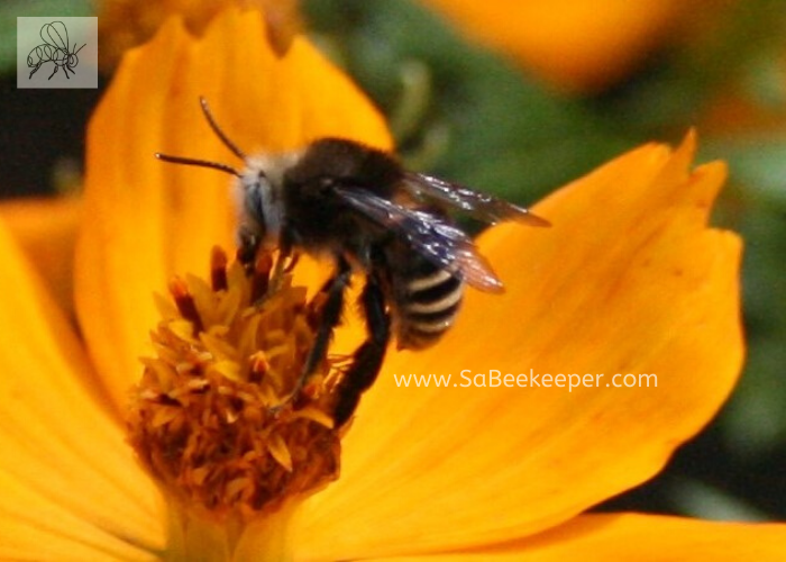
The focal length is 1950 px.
[request] The orange petal @ (186, 199) is how far from the bee @ (365, 239)?
1. 13 mm
2. 27 mm
[reply] 1. 13 mm
